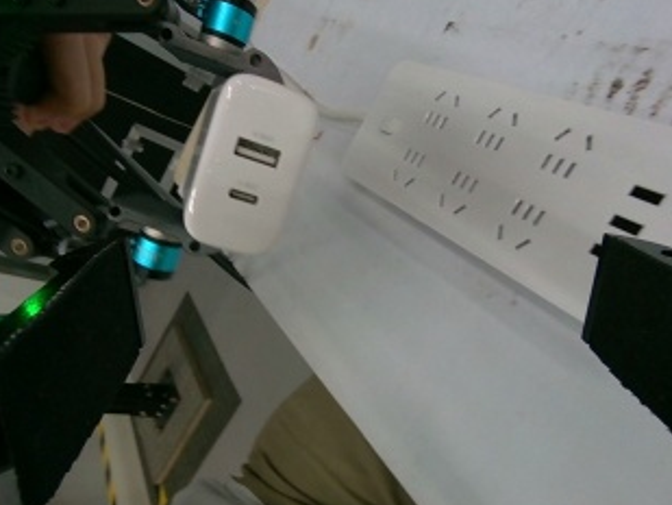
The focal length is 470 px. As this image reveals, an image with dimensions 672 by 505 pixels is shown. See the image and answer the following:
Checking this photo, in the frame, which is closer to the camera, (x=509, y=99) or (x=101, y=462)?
(x=509, y=99)

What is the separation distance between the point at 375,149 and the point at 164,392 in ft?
6.469

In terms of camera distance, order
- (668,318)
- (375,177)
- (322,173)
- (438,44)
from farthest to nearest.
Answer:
1. (322,173)
2. (438,44)
3. (375,177)
4. (668,318)

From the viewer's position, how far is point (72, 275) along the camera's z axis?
0.242 ft

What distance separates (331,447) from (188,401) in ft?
5.192

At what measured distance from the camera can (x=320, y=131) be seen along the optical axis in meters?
0.412

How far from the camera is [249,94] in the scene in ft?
0.404

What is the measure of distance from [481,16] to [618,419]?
0.846ft

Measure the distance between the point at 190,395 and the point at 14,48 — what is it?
1.918 meters

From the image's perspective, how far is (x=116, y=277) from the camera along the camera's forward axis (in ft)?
0.281

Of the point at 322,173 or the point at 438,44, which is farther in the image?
the point at 322,173

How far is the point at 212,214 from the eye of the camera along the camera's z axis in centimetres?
12.9

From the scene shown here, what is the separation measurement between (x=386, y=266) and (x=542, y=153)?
124 millimetres

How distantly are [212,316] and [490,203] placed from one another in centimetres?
180.2

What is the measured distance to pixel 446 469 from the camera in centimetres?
25.3

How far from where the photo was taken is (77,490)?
7.744 feet

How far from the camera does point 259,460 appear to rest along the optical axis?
53.1cm

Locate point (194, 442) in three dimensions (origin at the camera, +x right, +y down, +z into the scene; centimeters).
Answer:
(-54.3, 73.0, 178.3)

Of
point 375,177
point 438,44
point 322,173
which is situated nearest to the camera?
point 375,177

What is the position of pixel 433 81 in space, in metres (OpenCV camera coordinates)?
(0.060, -0.106, 0.295)

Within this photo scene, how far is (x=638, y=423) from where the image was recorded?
20.2cm

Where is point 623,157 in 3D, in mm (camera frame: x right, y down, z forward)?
(123, -41, 207)
